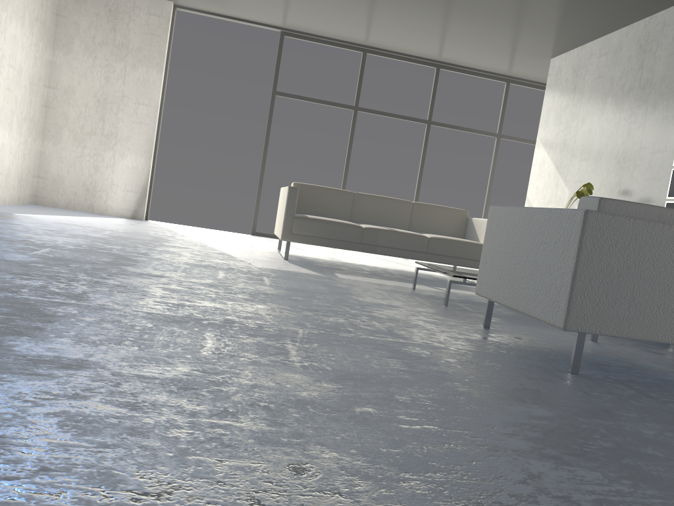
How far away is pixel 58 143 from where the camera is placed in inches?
257

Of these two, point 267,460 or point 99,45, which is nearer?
point 267,460

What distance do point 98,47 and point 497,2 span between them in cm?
430

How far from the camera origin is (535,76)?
7296mm

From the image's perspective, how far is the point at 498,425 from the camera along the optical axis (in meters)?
1.41

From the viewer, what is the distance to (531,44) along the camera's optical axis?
20.2ft

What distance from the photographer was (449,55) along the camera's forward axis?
7.00m

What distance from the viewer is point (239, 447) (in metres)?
1.06

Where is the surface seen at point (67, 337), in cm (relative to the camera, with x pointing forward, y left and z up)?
(159, 73, -23)

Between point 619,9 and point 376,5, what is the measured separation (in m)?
2.19

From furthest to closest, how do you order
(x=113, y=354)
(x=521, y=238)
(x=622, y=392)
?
1. (x=521, y=238)
2. (x=622, y=392)
3. (x=113, y=354)

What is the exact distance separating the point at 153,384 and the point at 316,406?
375 mm

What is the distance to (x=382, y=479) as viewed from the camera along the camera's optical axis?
1.02 metres

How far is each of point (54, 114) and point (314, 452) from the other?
6.52 meters

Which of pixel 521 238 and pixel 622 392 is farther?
pixel 521 238

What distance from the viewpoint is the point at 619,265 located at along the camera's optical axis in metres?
2.09

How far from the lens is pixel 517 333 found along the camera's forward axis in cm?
286

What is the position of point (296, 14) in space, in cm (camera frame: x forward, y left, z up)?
(638, 44, 260)

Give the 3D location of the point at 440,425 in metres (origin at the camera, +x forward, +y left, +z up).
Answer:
(1.34, -0.24, -0.40)

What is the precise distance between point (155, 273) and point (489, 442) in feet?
6.93

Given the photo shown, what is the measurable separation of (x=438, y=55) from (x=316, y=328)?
5.67m

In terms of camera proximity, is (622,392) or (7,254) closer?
(622,392)

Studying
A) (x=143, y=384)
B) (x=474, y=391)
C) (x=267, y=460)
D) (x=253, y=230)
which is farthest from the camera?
(x=253, y=230)
